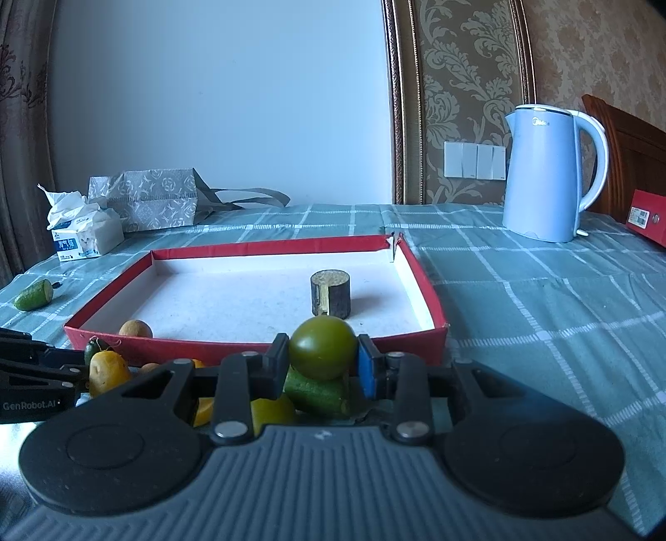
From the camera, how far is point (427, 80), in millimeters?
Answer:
628 millimeters
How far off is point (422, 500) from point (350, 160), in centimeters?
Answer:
79.1 centimeters
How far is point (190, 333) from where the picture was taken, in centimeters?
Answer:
25.6 centimeters
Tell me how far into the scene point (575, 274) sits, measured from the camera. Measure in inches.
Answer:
12.1 inches
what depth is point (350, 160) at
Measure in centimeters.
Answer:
76.5 centimeters
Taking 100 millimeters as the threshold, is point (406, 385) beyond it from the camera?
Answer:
no
